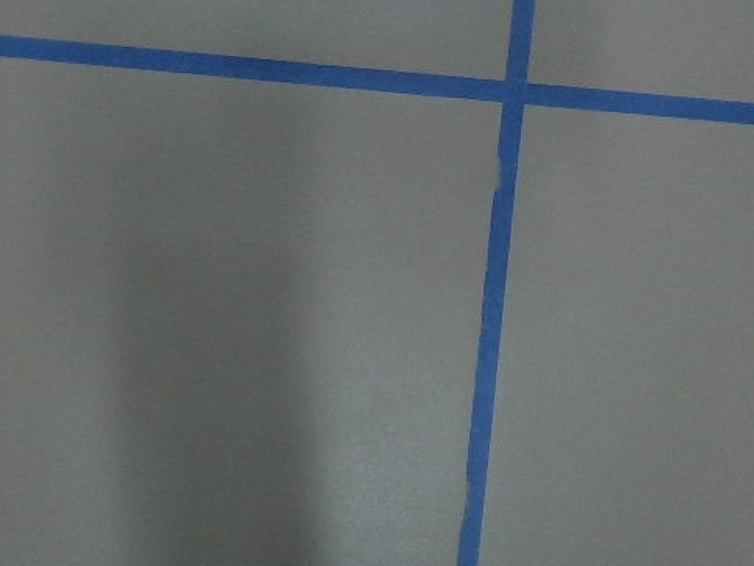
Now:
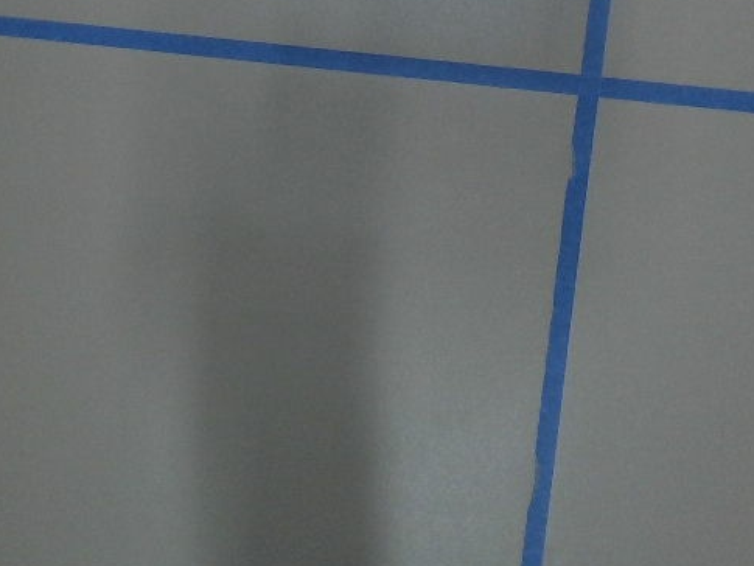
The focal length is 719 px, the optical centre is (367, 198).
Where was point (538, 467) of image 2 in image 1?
[470, 480]
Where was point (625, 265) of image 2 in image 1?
[554, 274]
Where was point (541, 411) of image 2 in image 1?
[472, 424]
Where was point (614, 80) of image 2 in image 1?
[540, 86]
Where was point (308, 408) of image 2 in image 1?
[234, 429]
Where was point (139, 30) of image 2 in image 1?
[44, 39]
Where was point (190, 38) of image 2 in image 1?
[99, 47]
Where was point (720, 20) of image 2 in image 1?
[646, 24]
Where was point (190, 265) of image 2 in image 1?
[106, 286]
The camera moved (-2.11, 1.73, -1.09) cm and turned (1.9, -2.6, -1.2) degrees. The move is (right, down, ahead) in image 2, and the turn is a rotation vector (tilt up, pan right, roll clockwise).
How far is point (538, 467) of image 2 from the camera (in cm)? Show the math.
In image 1: (470, 480)
Lens distortion: small
Corrected for the turn = (470, 480) rotated by (-1.9, 2.6, 1.2) degrees = (499, 513)
Shift in y = 513 - 467 = 46 px
Pixels from centre = 513 - 198 = 315 px
Depth = (focal length × move down - pixels from centre × move ahead) / shift = (719 × 1.73 - 315 × (-1.09)) / 46 = (1243.87 - (-343.35)) / 46 = 1587.22 / 46 = 34.5 cm
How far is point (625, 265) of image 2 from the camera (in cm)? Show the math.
In image 1: (554, 274)
Lens distortion: small
Corrected for the turn = (554, 274) rotated by (-1.9, 2.6, 1.2) degrees = (588, 304)
Shift in y = 304 - 265 = 39 px
Pixels from centre = 304 - 198 = 106 px
Depth = (focal length × move down - pixels from centre × move ahead) / shift = (719 × 1.73 - 106 × (-1.09)) / 39 = (1243.87 - (-115.54)) / 39 = 1359.41 / 39 = 34.9 cm
